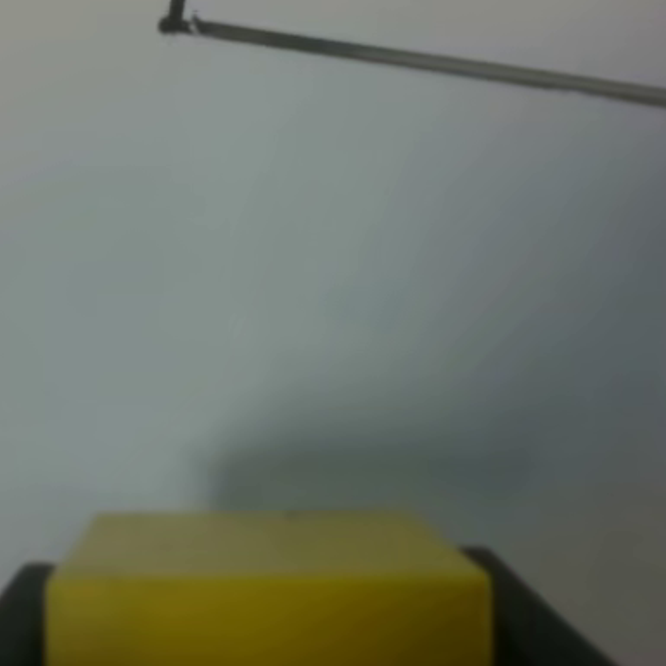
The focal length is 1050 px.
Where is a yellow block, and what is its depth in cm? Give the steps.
Position in the image: (294, 633)
Edges: (47, 635), (490, 635)
Span in the image = 490 - 47 = 443 px
Physical span: about 3.9 cm
Distance from the camera = focal length * physical span / span in the image = 1050 * 3.9 / 443 = 9.2 cm
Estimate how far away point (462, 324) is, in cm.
16.6
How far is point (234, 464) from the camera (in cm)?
17.2
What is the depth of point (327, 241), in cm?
17.1
